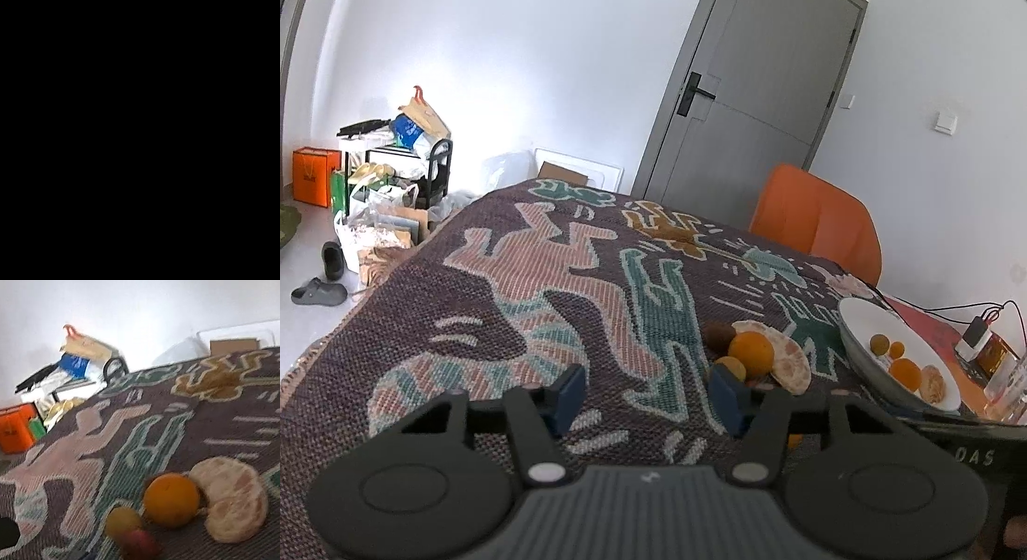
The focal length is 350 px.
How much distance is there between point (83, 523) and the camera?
278 mm

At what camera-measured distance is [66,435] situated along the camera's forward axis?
1.542 feet

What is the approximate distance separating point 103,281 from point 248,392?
1.70 metres

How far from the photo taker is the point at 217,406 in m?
0.39

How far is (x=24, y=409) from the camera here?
240.2 cm

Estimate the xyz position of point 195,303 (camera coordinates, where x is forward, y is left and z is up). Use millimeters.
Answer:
(1740, -272, 606)

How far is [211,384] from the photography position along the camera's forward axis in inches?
17.61

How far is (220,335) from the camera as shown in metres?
1.75

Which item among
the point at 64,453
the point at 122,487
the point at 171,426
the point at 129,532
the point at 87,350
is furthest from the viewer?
the point at 87,350

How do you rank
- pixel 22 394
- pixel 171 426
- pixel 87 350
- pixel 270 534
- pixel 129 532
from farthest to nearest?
1. pixel 22 394
2. pixel 87 350
3. pixel 171 426
4. pixel 129 532
5. pixel 270 534

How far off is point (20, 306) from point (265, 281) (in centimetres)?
152.4

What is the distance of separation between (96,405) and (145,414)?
117mm

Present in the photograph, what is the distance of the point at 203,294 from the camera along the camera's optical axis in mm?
1699

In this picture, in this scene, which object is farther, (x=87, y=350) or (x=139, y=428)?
(x=87, y=350)

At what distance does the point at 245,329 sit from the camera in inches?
65.76

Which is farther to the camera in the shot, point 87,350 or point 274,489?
point 87,350

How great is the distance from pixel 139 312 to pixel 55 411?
0.80 metres

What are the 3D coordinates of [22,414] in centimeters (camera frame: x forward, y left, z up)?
(240.7, 82.8, 5.4)

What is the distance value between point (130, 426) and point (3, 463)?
7.879 feet

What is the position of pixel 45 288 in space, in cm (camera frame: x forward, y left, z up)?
(204.8, 59.1, 83.1)

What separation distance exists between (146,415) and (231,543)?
24.8 centimetres

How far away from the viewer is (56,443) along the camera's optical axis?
453 mm
